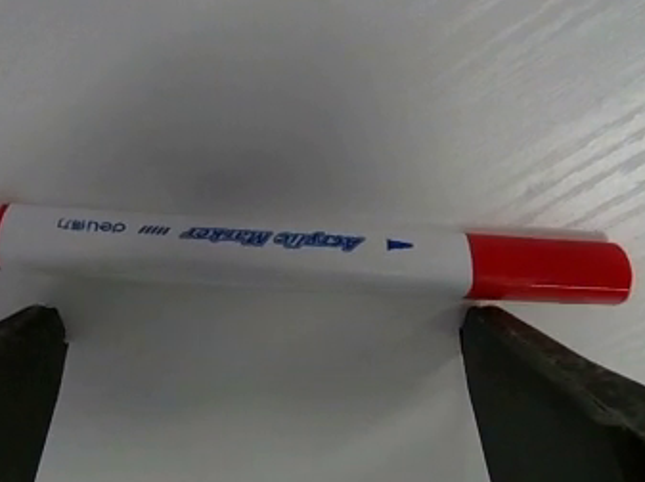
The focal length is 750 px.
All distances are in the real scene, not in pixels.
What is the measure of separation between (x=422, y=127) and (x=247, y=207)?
35mm

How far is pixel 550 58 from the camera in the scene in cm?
13.1

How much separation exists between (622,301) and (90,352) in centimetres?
10.3

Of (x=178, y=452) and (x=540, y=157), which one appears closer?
(x=540, y=157)

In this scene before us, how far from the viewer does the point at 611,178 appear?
0.140 metres

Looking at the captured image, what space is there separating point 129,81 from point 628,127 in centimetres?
8.9

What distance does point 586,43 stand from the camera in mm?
130

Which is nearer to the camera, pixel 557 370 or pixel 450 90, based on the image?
pixel 557 370

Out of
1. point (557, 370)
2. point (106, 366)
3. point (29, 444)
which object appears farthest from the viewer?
point (106, 366)

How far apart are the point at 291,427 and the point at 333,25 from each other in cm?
8.3

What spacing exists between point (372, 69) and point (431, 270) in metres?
0.037

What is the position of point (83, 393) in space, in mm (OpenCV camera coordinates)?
(-50, 32, 154)

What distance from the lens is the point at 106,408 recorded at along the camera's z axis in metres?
0.156

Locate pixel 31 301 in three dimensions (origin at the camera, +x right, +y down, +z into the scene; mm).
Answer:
(-58, 12, 145)

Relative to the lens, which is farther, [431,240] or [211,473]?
[211,473]

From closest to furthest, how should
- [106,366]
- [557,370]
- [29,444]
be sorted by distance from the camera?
1. [557,370]
2. [29,444]
3. [106,366]

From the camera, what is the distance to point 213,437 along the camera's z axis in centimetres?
15.9

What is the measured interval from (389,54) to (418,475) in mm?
91

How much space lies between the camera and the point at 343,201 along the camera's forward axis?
0.459 feet

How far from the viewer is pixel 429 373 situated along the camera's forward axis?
6.10 inches

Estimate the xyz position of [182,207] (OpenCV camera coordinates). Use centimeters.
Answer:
(-2.6, -0.6, 13.9)

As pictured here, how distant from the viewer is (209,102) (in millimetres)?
132

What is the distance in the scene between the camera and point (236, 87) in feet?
0.430
